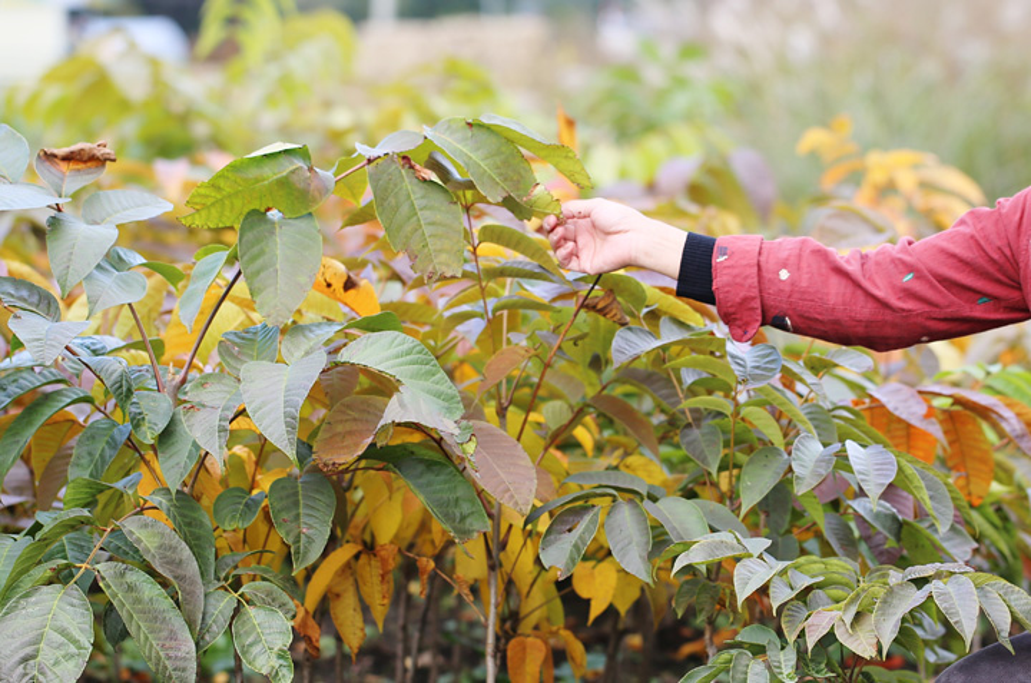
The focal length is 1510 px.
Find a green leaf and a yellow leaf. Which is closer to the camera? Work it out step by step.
Green leaf: pixel (259, 188), depth ≈ 142.3 cm
Yellow leaf: pixel (347, 609), depth ≈ 162.8 cm
Depths: 142.3 < 162.8
Closer: green leaf
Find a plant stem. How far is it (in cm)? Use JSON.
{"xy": [553, 354], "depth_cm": 159.8}
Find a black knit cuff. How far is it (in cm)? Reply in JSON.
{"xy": [696, 268], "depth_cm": 166.3}
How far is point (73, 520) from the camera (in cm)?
139.5
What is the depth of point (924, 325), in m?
1.650
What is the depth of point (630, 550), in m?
1.485
